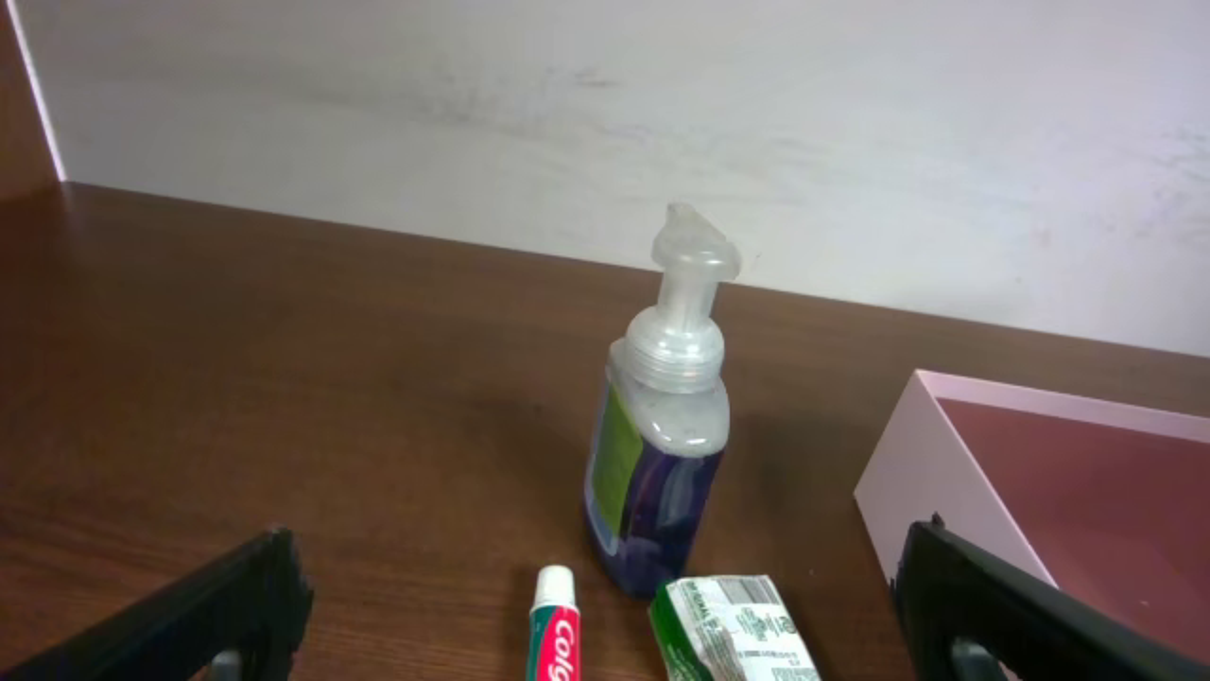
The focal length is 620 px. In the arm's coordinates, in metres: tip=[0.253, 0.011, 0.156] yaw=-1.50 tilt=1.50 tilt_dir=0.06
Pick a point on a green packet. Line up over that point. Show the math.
Green packet: pixel (728, 636)
Going straight down, the gripper lands: below the image
Offset right in the image ≈ 0.068 m
Offset up in the image ≈ 0.083 m
Image right, in the arm's axes = (cos(yaw), sin(yaw)) = (cos(-1.50), sin(-1.50)) = (0.071, -0.997)
Image up, in the arm's axes = (-sin(yaw), cos(yaw)) = (0.997, 0.071)
Move = offset right × image right + offset up × image up = 0.068 × (0.071, -0.997) + 0.083 × (0.997, 0.071) = (0.088, -0.062) m
New position = tip + move = (0.253, 0.011) + (0.088, -0.062) = (0.341, -0.051) m
Distance to move = √(0.088² + (-0.062)²) = 0.108 m
Lined up to begin with (within 0.02 m)? 0.108 ≥ 0.02, so no
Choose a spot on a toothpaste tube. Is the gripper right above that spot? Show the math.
Toothpaste tube: pixel (553, 613)
Going straight down, the gripper lands: below the image
Offset right in the image ≈ 0.001 m
Offset up in the image ≈ 0.095 m
Image right, in the arm's axes = (cos(yaw), sin(yaw)) = (cos(-1.50), sin(-1.50)) = (0.071, -0.997)
Image up, in the arm's axes = (-sin(yaw), cos(yaw)) = (0.997, 0.071)
Move = offset right × image right + offset up × image up = 0.001 × (0.071, -0.997) + 0.095 × (0.997, 0.071) = (0.095, 0.006) m
New position = tip + move = (0.253, 0.011) + (0.095, 0.006) = (0.348, 0.017) m
Distance to move = √(0.095² + 0.006²) = 0.095 m
Lined up (within 0.02 m)? 0.095 ≥ 0.02, so no
